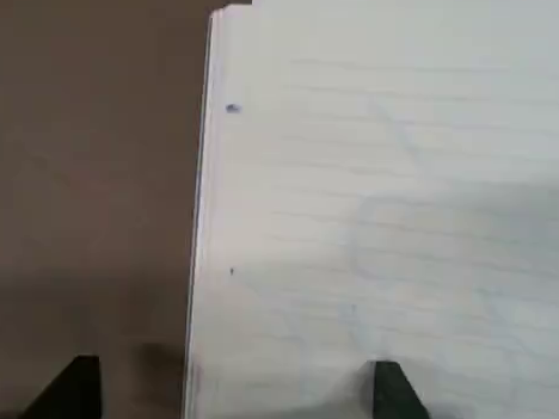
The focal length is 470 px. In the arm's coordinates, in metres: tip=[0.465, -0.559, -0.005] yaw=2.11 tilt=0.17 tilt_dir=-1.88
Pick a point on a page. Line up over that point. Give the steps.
Page: at (441, 316)
Going straight down, the gripper lands at: (239, 365)
Gap right in the image ≈ 0.064 m
Gap up in the image ≈ 0.020 m
Image right, in the arm's axes = (cos(yaw), sin(yaw)) = (cos(2.11), sin(2.11)) = (-0.513, 0.858)
Image up, in the arm's axes = (-sin(yaw), cos(yaw)) = (-0.858, -0.513)
Move = gap right × image right + gap up × image up = 0.064 × (-0.513, 0.858) + 0.020 × (-0.858, -0.513) = (-0.050, 0.045) m
Goal = tip + move = (0.465, -0.559) + (-0.050, 0.045) = (0.415, -0.514) m
Distance to move = √((-0.050)² + 0.045²) = 0.067 m
Lined up before the move (within 0.02 m)? 0.067 ≥ 0.02, so no
